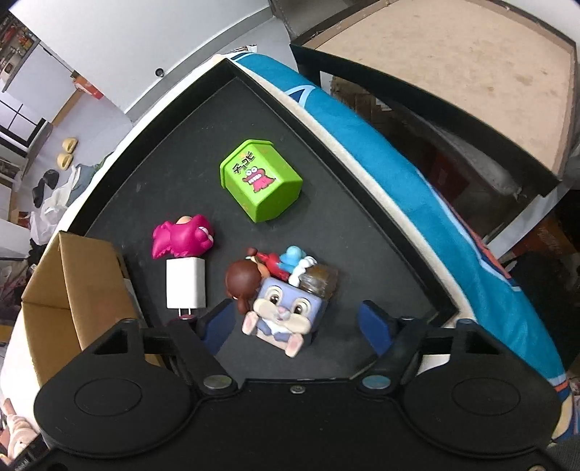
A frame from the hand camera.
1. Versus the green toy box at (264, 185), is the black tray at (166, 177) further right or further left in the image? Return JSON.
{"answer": "left"}
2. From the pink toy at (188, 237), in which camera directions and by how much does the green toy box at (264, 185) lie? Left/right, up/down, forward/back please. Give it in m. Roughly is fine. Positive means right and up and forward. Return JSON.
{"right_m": 0.07, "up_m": 0.04, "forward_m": -0.03}
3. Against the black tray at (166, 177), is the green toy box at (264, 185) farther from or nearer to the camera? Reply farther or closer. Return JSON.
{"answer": "closer"}
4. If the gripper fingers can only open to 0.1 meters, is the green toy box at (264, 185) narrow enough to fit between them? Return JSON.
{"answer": true}
